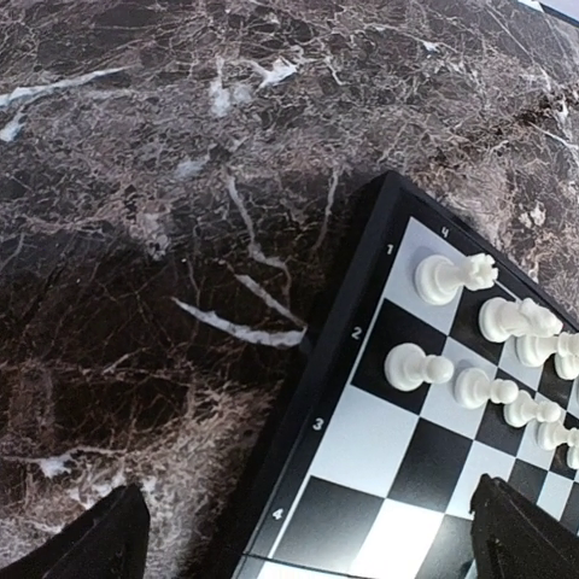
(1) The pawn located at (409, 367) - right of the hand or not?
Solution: yes
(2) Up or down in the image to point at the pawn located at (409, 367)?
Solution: up
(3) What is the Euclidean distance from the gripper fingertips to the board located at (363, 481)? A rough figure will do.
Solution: around 4 centimeters
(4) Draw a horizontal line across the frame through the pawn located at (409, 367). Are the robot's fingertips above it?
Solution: no
